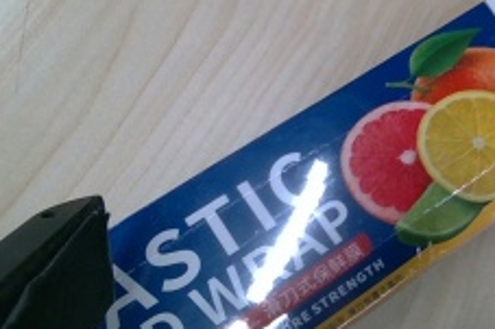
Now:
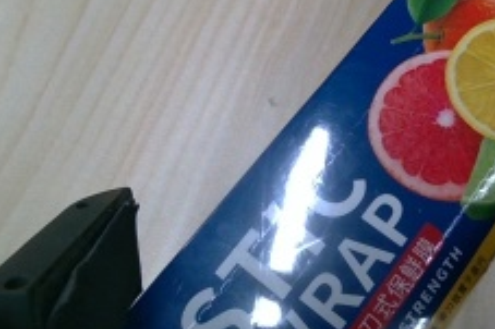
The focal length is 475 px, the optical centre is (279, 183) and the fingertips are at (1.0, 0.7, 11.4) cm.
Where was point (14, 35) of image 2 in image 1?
[104, 67]
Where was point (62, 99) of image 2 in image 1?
[139, 130]
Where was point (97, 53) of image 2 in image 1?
[175, 93]
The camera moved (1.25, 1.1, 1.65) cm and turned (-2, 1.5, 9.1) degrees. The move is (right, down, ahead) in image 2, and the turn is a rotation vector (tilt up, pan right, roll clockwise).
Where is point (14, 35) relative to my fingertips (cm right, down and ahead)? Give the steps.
Match in image 1: (104, 67)
Lens distortion: small
Corrected for the turn = (104, 67) rotated by (2, -1.5, -9.1) degrees = (70, 79)
Parallax in x = 70 − 14 = 56 px
Pixels from centre = 70 − 279 = -209 px
Depth = (focal length × move right − pixels from centre × move ahead) ÷ parallax = (475 × 1.25 − (-209) × 1.65) ÷ 56 = (593.75 − (-344.85)) ÷ 56 = 938.6 ÷ 56 = 16.8 cm
Right of the camera = (x − centre x) × depth ÷ focal length = (14 − 279) × 16.8 ÷ 475 = -9.4 cm
Down from the camera = (y − centre y) × depth ÷ focal length = (35 − 183) × 16.8 ÷ 475 = -5.2 cm
From the fingertips = (right, down, depth) − fingertips = (-9.4, -5.2, 16.8) − (1.0, 0.7, 11.4) = (-10.4, -5.9, 5.4) cm
Would closing now pinch that exact spot? no
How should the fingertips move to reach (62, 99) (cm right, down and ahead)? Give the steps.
Match in image 1: (139, 130)
Lens distortion: small
Corrected for the turn = (139, 130) rotated by (2, -1.5, -9.1) degrees = (117, 137)
Parallax in x = 117 − 62 = 55 px
Pixels from centre = 117 − 279 = -162 px
Depth = (focal length × move right − pixels from centre × move ahead) ÷ parallax = (475 × 1.25 − (-162) × 1.65) ÷ 55 = (593.75 − (-267.3)) ÷ 55 = 861.05 ÷ 55 = 15.7 cm
Right of the camera = (x − centre x) × depth ÷ focal length = (62 − 279) × 15.7 ÷ 475 = -7.2 cm
Down from the camera = (y − centre y) × depth ÷ focal length = (99 − 183) × 15.7 ÷ 475 = -2.8 cm
From the fingertips = (right, down, depth) − fingertips = (-7.2, -2.8, 15.7) − (1.0, 0.7, 11.4) = (-8.2, -3.5, 4.3) cm
Would closing now pinch that exact spot? no
